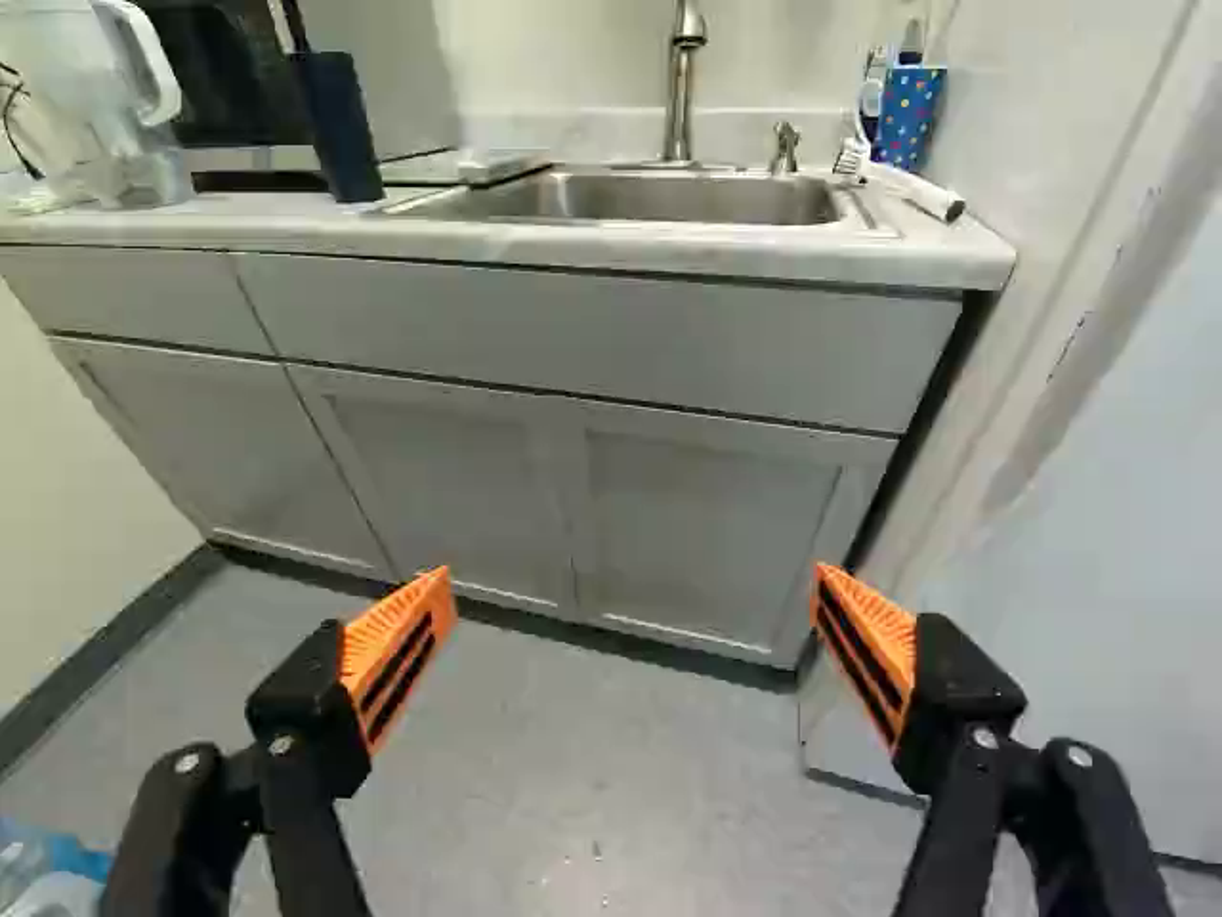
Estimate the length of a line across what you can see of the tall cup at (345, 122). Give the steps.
Real size ~ 7.0 cm
Edges: (313, 132), (367, 117)
Apparent size = sqrt((367 - 313)**2 + (132 - 117)**2) = 56 px
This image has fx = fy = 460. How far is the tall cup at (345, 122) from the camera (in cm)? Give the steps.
Depth = focal length * real size / apparent size = 460 * 7.0 / 56 = 57.5 cm
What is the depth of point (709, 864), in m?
0.732
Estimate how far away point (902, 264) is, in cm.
42.9
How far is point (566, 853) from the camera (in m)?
0.749
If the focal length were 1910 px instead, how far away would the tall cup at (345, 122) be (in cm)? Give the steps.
Depth = focal length * real size / apparent size = 1910 * 7.0 / 56 = 238.8 cm
